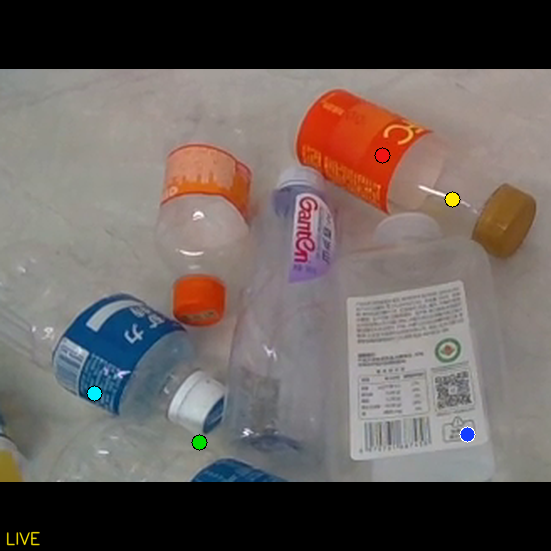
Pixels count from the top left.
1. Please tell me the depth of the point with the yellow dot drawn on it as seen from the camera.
That's 37.0 cm.
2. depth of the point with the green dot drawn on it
Close to 37.9 cm.
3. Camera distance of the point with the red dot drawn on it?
38.1 cm, roughly.
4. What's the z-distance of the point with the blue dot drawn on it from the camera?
27.9 cm, roughly.
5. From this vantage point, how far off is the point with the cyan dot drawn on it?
About 36.6 cm.
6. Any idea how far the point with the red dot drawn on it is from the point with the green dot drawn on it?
Just about 19.3 cm.
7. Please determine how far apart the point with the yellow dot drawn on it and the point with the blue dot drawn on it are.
14.5 cm or so.
